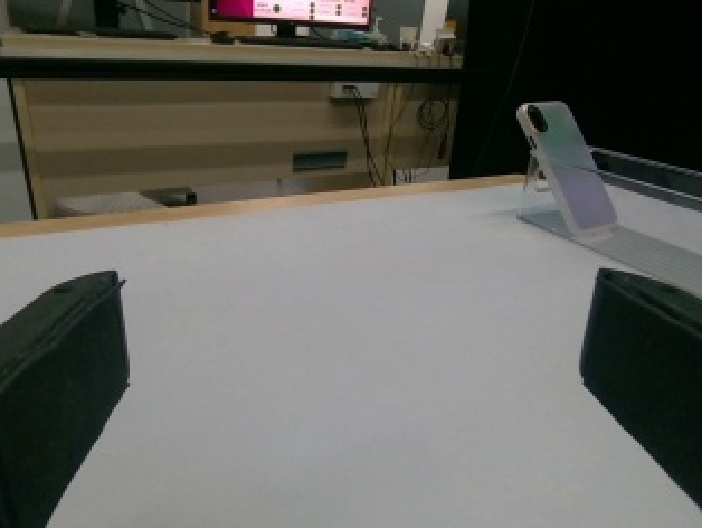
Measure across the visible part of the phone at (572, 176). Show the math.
Actual size ≈ 15.0 cm
Endpoints: (539, 104), (600, 236)
Size in the image = sqrt((600 - 539)^2 + (236 - 104)^2) = 145 px
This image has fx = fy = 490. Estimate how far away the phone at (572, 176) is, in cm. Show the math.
Depth = focal length * actual size / size in the image = 490 * 15.0 / 145 = 50.7 cm
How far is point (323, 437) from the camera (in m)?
0.226
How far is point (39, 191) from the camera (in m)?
1.332
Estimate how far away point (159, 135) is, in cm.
142.6
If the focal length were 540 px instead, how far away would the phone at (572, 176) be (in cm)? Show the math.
Depth = focal length * actual size / size in the image = 540 * 15.0 / 145 = 55.9 cm
